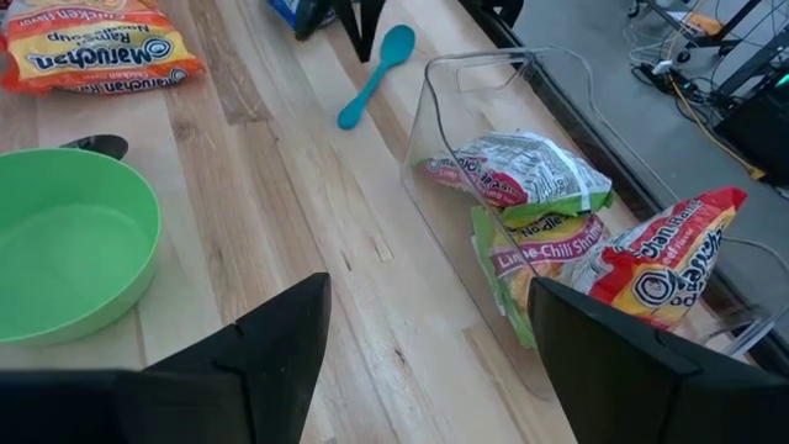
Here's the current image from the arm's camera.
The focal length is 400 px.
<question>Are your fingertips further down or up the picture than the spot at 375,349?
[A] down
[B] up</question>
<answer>B</answer>
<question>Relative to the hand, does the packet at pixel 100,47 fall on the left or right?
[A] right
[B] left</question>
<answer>B</answer>
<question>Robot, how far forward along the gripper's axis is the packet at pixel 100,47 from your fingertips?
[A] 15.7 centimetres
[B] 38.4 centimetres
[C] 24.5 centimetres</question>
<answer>C</answer>
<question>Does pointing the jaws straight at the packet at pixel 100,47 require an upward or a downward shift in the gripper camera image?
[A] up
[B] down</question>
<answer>A</answer>
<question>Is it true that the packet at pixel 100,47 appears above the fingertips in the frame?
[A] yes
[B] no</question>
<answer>A</answer>
